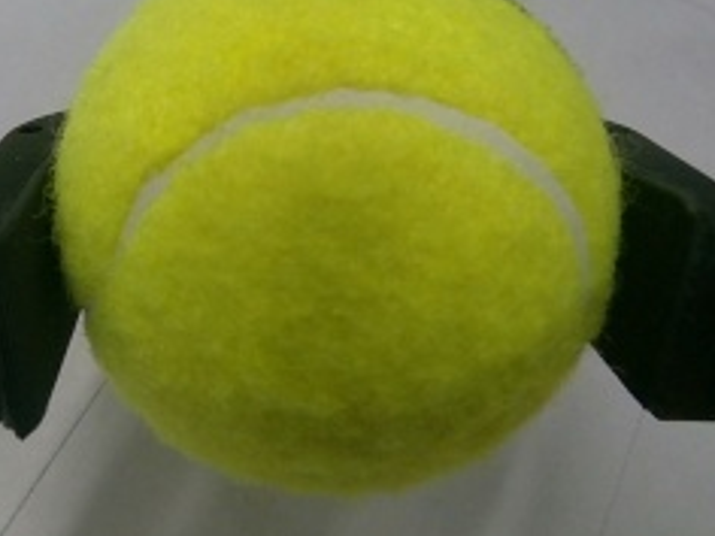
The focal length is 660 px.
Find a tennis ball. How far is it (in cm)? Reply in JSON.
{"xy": [337, 189], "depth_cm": 6.6}
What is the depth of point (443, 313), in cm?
6.9
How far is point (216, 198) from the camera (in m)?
0.068
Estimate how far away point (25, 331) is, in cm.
8.3
